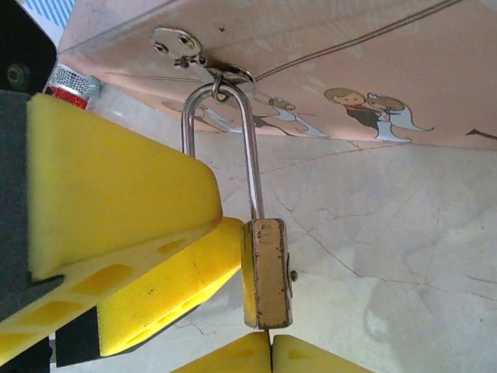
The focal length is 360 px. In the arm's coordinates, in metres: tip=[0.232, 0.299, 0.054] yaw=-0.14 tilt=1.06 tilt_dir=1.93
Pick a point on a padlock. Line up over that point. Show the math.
Padlock: pixel (268, 272)
Going straight down, the gripper lands at: (271, 353)
Offset right in the picture ≈ 0.010 m
Offset up in the picture ≈ 0.018 m
Picture right, in the arm's axes = (cos(yaw), sin(yaw)) = (cos(-0.14), sin(-0.14)) = (0.990, -0.140)
Picture up, in the arm's axes = (-sin(yaw), cos(yaw)) = (0.140, 0.990)
Move = offset right · picture right + offset up · picture up = 0.010 · (0.990, -0.140) + 0.018 · (0.140, 0.990) = (0.012, 0.016) m
Target = tip + move = (0.232, 0.299) + (0.012, 0.016) = (0.244, 0.315) m
Length of the move = √(0.012² + 0.016²) = 0.02000 m
Lined up to begin with (within 0.02 m)? 0.02000 ≥ 0.02, so no
